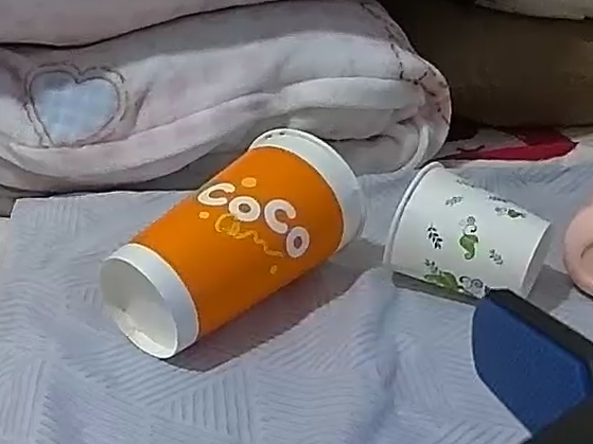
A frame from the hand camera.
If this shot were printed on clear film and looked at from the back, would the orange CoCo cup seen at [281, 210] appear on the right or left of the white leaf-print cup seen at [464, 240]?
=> right
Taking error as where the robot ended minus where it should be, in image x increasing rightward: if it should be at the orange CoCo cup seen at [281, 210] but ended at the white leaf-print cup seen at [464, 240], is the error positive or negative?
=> positive
